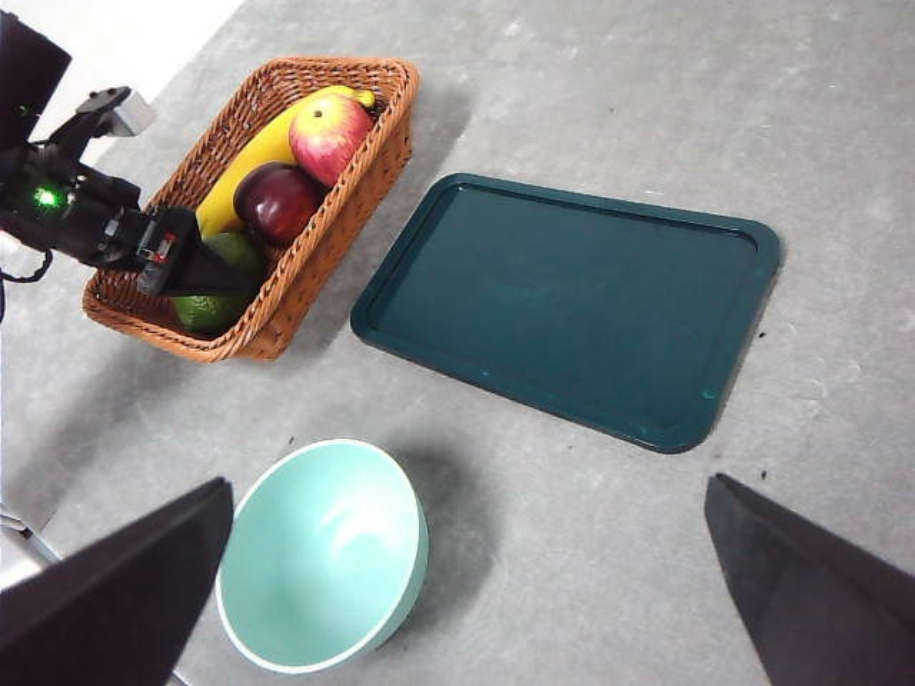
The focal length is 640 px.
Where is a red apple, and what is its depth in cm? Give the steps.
Position in the image: (330, 136)
Endpoints: (301, 168), (350, 96)
Span in pixels = √((350 - 301)² + (168 - 96)²) = 87 px
Physical span ≈ 6.9 cm
Depth = focal length × physical span / span in pixels = 640 × 6.9 / 87 = 50.8 cm
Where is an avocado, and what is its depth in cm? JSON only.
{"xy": [216, 303], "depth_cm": 47.1}
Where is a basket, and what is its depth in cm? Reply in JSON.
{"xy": [322, 230], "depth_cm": 45.9}
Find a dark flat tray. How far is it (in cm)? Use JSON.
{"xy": [565, 306], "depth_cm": 42.7}
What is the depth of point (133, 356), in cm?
55.6
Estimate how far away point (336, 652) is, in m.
0.318
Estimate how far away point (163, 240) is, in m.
0.408
